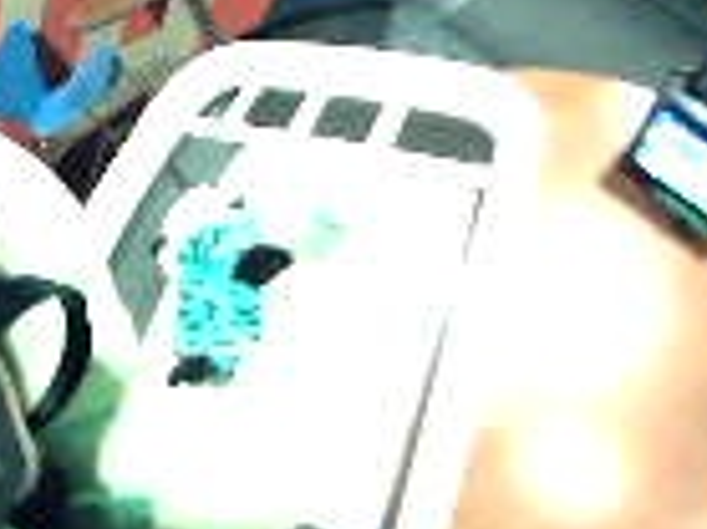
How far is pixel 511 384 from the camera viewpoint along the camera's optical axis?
0.322 m

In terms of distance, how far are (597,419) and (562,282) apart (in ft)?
0.427

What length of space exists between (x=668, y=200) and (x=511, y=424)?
27.6 cm

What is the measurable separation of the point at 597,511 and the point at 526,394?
0.119 metres

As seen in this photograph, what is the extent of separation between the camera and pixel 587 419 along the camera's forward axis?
29.0 centimetres

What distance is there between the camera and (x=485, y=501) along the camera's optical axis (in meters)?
0.285

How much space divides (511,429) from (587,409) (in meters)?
0.066

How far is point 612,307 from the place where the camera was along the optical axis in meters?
0.324

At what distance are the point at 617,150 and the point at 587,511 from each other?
377 mm

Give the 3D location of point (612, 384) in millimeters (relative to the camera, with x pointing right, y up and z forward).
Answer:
(212, -107, 296)

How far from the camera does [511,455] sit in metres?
0.296

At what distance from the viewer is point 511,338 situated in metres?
0.341

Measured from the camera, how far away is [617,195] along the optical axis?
1.209 ft

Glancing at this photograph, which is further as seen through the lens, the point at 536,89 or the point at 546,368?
the point at 536,89

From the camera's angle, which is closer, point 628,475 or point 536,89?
point 628,475

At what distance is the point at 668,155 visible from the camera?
11.98 inches

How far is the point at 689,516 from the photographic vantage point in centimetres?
22.5

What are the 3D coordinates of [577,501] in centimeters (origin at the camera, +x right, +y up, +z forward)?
(16.6, -19.4, 26.4)

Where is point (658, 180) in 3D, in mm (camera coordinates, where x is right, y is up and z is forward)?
(302, 81, 333)

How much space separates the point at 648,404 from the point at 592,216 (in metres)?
0.194
